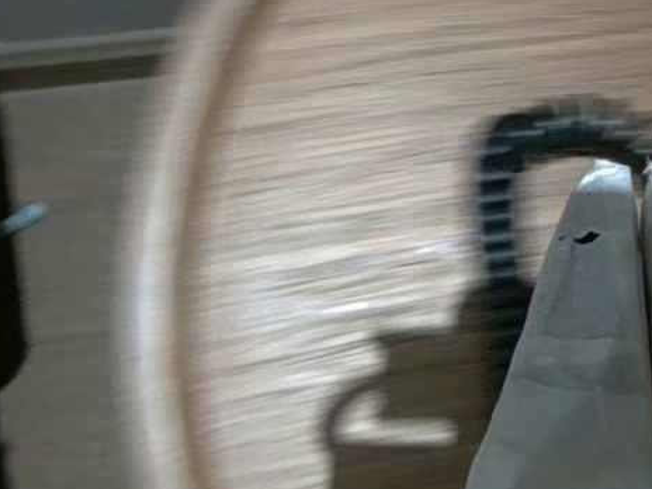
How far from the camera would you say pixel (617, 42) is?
around 253 millimeters

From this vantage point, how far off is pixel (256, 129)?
around 266 millimeters

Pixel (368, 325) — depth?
around 261 millimeters

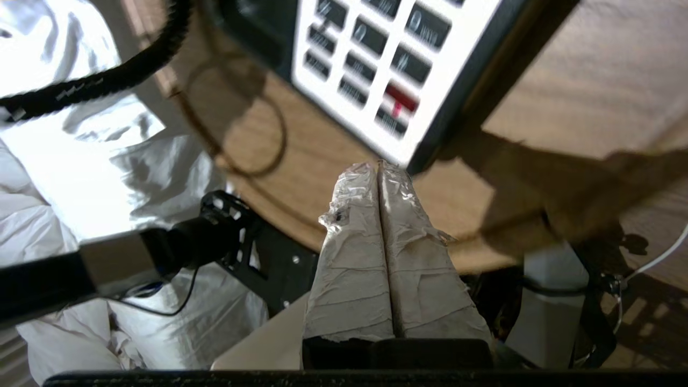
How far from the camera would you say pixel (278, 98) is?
around 228 millimeters

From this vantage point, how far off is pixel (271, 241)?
around 587 millimeters

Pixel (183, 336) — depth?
around 915 millimeters

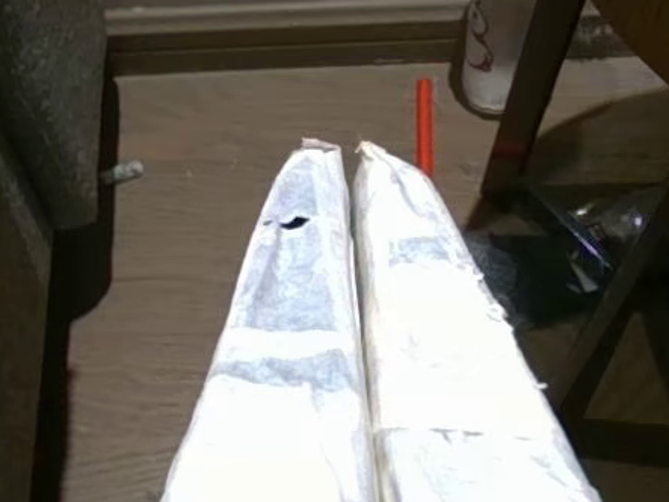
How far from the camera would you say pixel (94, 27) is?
around 791 millimeters

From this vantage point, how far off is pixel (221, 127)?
around 979 millimeters

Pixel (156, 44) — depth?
around 973 millimeters

